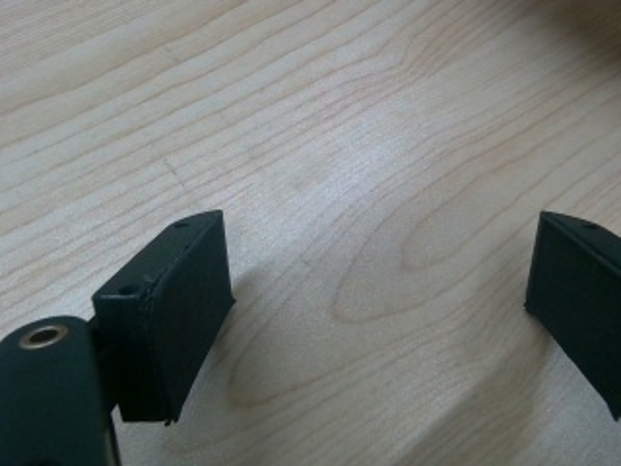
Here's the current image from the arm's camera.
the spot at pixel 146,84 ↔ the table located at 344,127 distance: 0.07 m
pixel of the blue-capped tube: Not in view
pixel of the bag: Not found
